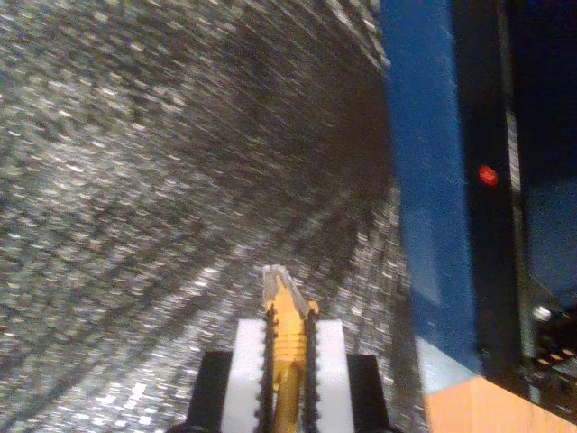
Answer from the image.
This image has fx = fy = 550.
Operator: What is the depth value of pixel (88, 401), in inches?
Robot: roughly 9.2 in
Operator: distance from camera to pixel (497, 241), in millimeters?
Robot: roughly 369 mm
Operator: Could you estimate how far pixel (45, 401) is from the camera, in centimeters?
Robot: roughly 22.8 cm
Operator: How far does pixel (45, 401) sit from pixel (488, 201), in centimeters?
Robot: roughly 28.0 cm
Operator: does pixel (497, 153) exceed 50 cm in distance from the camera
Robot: no
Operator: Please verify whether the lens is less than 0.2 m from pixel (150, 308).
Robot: no
